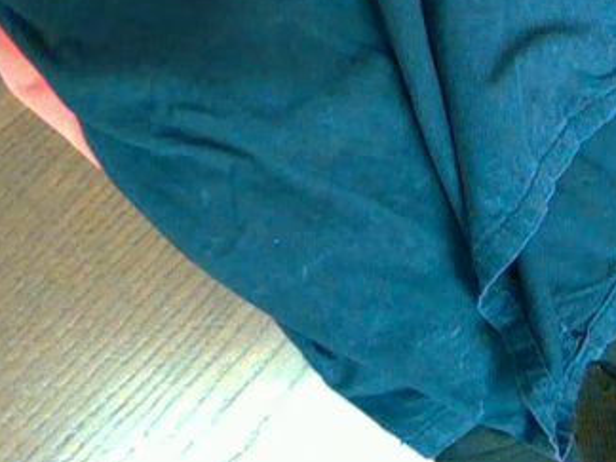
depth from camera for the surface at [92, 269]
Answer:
The depth of the surface at [92, 269] is 24.6 centimeters.
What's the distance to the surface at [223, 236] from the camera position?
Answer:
Relative to the camera, the surface at [223, 236] sits at a depth of 22.3 centimeters.
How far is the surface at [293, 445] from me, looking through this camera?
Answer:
Measured from the camera, the surface at [293, 445] is 26.3 centimeters away.
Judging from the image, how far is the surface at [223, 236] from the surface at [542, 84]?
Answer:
The surface at [223, 236] and the surface at [542, 84] sit about 13.1 centimeters from each other.
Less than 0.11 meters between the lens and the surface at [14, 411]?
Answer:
No.
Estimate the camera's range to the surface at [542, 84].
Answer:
The distance between the lens and the surface at [542, 84] is 23.2 centimeters.
